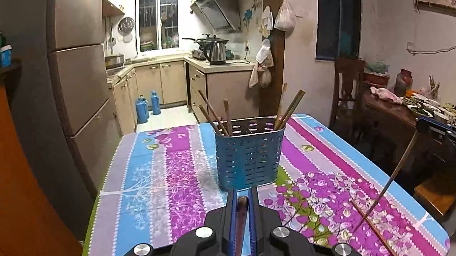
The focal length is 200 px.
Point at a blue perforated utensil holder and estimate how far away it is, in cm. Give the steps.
Position in the image: (248, 156)
Opposite edges: (216, 155), (280, 151)
Size in pixels = √((280 − 216)² + (155 − 151)²) = 64 px
Actual size ≈ 13.9 cm
Distance = focal length × actual size ÷ size in pixels = 200 × 13.9 ÷ 64 = 43.4 cm
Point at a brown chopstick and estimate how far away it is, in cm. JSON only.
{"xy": [275, 125], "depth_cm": 44.7}
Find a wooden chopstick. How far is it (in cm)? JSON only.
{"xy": [383, 240], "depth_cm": 29.9}
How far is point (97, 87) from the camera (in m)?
0.864
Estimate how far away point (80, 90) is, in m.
0.676
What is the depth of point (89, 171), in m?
0.705
